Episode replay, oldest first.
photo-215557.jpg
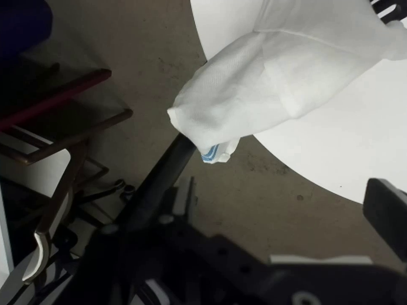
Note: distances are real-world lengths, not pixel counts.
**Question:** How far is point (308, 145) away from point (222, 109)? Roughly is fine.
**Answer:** roughly 356 mm

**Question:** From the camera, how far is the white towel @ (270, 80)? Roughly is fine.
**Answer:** Around 287 mm.

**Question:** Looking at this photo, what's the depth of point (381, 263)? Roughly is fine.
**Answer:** Close to 1787 mm.

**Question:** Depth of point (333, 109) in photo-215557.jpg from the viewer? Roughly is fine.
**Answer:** About 560 mm.

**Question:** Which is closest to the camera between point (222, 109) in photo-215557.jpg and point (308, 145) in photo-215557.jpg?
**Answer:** It looks like point (222, 109) in photo-215557.jpg is nearer.

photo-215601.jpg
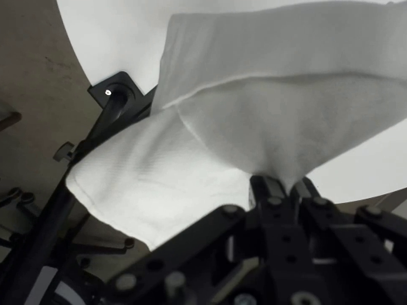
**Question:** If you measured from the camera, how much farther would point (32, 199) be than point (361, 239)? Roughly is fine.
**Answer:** Point (32, 199) sits 1884 mm further back.

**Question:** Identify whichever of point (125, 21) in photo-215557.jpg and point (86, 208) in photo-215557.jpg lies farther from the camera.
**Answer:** My answer is point (86, 208) in photo-215557.jpg.

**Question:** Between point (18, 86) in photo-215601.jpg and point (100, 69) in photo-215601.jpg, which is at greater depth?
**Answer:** It's point (18, 86) in photo-215601.jpg.

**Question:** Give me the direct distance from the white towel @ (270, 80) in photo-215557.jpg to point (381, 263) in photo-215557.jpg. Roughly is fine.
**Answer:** Roughly 1936 mm in a straight line.

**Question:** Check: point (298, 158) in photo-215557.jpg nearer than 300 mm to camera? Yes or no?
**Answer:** No.

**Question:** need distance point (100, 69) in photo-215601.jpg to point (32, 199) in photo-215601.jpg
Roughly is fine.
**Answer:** Around 1705 mm, point to point.

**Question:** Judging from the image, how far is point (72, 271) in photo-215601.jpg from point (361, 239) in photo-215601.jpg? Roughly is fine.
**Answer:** 1955 mm

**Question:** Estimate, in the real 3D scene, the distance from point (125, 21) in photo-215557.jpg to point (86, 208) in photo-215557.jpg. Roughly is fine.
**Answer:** They're about 1472 mm apart.

